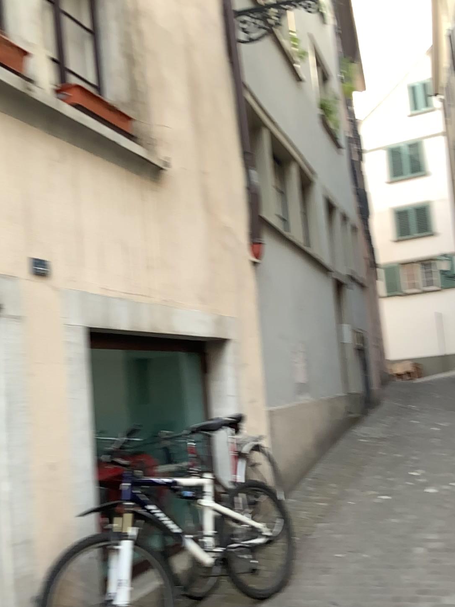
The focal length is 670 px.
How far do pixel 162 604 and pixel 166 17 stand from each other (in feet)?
12.8

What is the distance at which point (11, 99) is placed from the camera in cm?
316

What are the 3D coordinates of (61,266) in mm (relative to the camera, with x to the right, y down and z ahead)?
(-827, -183, 3371)

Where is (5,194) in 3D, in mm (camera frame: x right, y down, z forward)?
(-1001, -491, 3056)

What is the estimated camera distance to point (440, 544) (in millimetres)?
4210

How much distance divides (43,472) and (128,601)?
91cm

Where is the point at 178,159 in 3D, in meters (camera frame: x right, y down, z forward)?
(-0.34, -0.99, 4.65)

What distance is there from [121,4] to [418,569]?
4.04 meters

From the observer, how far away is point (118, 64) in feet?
14.4

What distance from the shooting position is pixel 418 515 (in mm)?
4876

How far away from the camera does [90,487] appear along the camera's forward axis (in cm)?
393

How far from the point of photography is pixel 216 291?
4.94 metres

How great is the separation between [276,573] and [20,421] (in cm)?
183

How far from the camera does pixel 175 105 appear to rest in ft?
15.6

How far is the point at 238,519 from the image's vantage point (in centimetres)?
367

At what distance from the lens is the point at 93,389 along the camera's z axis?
4.70 meters

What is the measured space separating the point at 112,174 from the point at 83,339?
3.23 ft
